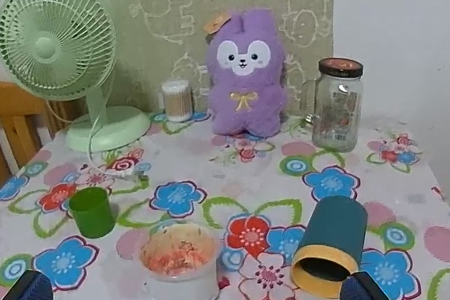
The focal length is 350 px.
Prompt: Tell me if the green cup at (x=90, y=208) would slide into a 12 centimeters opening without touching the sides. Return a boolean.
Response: true

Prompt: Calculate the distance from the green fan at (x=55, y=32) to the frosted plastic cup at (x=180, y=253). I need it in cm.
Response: 37

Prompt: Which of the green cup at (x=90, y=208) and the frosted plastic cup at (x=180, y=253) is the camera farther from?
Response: green cup

